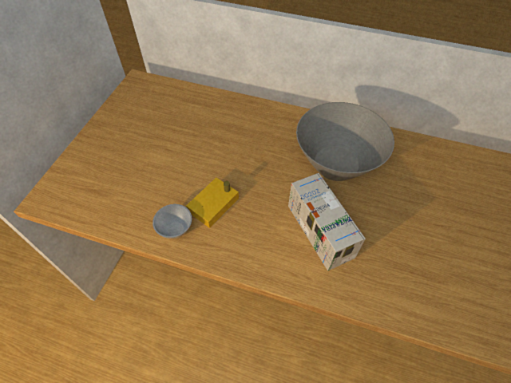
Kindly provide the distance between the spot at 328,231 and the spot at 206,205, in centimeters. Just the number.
30
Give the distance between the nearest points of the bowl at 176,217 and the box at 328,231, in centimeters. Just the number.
24
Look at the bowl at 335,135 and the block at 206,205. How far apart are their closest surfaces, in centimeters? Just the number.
19
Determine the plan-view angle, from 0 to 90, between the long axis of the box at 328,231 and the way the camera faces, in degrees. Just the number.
25
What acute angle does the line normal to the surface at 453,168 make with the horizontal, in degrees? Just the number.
90
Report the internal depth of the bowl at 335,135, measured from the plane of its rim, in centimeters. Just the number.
11
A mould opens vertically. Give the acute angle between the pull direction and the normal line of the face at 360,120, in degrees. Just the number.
63
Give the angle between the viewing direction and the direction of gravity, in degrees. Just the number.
35
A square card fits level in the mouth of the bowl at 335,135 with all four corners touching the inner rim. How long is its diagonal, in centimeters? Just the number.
24
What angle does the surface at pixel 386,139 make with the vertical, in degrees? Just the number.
24
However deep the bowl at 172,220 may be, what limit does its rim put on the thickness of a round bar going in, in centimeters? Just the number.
8
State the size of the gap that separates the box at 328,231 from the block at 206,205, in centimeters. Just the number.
13
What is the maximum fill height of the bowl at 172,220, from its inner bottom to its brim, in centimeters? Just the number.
4
